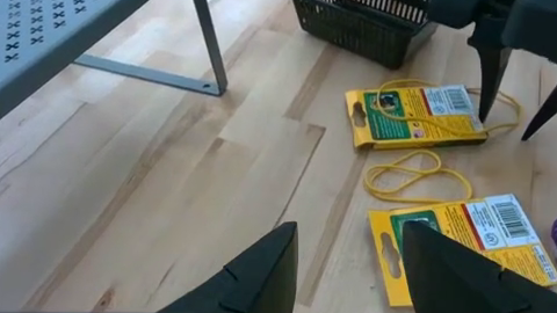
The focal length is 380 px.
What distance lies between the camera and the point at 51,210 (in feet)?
0.997

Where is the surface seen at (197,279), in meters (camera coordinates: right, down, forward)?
(-0.053, 0.083, 0.256)

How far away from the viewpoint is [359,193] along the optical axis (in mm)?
289

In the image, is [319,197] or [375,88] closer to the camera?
[319,197]

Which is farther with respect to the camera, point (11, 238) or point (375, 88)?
point (375, 88)

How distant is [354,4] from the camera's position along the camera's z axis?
0.462 metres

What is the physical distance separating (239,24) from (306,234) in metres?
0.291

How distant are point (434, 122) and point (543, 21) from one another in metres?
0.124

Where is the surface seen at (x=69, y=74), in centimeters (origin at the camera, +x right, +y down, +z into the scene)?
(-21.5, -8.4, 41.5)

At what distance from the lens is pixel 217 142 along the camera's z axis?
1.107ft

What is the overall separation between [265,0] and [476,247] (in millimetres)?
391

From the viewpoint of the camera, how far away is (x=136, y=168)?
0.325 meters

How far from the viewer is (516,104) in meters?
0.335

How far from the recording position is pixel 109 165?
329mm

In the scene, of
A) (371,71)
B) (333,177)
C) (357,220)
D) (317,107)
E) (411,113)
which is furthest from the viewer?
(371,71)

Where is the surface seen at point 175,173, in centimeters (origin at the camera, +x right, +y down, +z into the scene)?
(-8.3, 1.4, 31.8)

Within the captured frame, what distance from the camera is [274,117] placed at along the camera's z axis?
1.153 ft

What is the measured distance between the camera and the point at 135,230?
0.938 feet

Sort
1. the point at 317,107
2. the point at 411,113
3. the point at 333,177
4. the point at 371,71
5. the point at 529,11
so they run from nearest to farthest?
1. the point at 529,11
2. the point at 333,177
3. the point at 411,113
4. the point at 317,107
5. the point at 371,71

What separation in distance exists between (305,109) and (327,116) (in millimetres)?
23

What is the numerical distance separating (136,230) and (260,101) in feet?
0.526

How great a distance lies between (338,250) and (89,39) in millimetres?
199

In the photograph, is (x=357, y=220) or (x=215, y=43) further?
(x=215, y=43)
